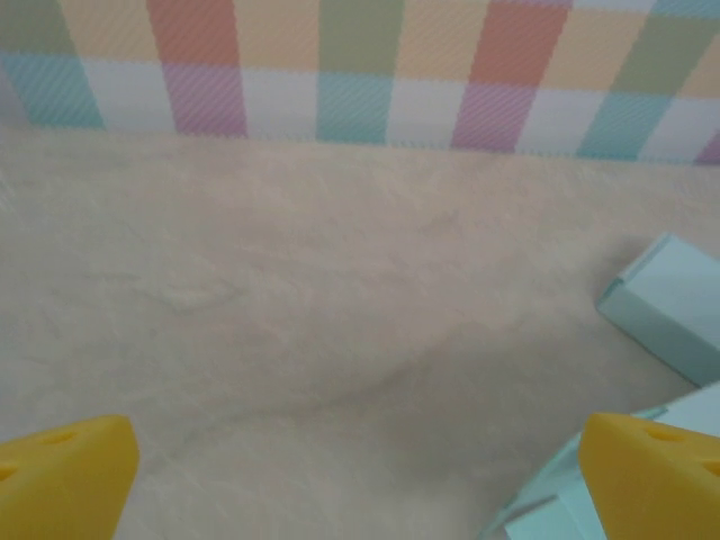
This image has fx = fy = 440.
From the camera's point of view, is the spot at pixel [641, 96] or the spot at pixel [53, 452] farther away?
The spot at pixel [641, 96].
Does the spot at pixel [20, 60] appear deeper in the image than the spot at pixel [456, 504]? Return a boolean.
True
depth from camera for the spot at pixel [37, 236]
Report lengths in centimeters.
41.3 cm.
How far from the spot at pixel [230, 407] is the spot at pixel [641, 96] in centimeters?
58.2 cm.
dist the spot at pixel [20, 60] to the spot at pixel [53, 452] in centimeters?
57.4 cm.
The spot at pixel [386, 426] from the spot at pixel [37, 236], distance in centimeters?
36.5 cm.
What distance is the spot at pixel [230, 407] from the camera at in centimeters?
32.1 cm.
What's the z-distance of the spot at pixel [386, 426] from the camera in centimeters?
32.2 cm.
